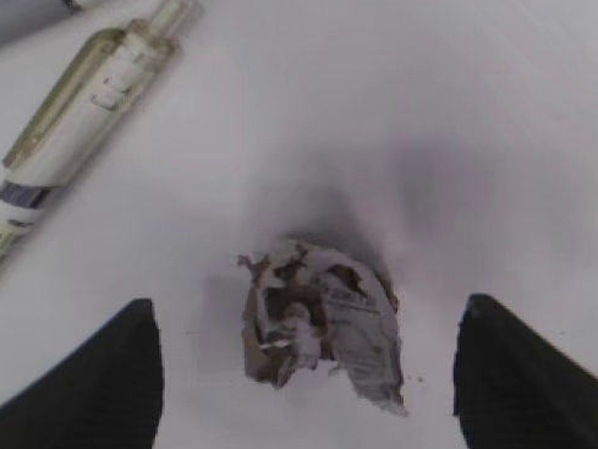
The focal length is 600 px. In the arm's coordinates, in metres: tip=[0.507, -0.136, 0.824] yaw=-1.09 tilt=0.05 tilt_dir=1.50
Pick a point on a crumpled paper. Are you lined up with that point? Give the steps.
Crumpled paper: pixel (321, 328)
Going straight down, the gripper lands at: (306, 288)
Offset right in the picture ≈ 0.003 m
Offset up in the picture ≈ -0.013 m
Picture right, in the arm's axes = (cos(yaw), sin(yaw)) = (cos(-1.09), sin(-1.09)) = (0.462, -0.887)
Picture up, in the arm's axes = (-sin(yaw), cos(yaw)) = (0.887, 0.462)
Move = offset right × picture right + offset up × picture up = 0.003 × (0.462, -0.887) + (-0.013) × (0.887, 0.462) = (-0.010, -0.009) m
Target = tip + move = (0.507, -0.136) + (-0.010, -0.009) = (0.497, -0.145) m
Length of the move = √((-0.010)² + (-0.009)²) = 0.013 m
Lined up (within 0.02 m)? 0.013 < 0.02, so yes
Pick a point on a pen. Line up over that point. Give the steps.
Pen: pixel (65, 138)
Going straight down, the gripper lands at: (306, 288)
Offset right in the picture ≈ -0.055 m
Offset up in the picture ≈ 0.027 m
Picture right, in the arm's axes = (cos(yaw), sin(yaw)) = (cos(-1.09), sin(-1.09)) = (0.462, -0.887)
Picture up, in the arm's axes = (-sin(yaw), cos(yaw)) = (0.887, 0.462)
Move = offset right × picture right + offset up × picture up = -0.055 × (0.462, -0.887) + 0.027 × (0.887, 0.462) = (-0.001, 0.061) m
Target = tip + move = (0.507, -0.136) + (-0.001, 0.061) = (0.506, -0.075) m
Length of the move = √((-0.001)² + 0.061²) = 0.061 m
Lined up already (within 0.02 m)? 0.061 ≥ 0.02, so no
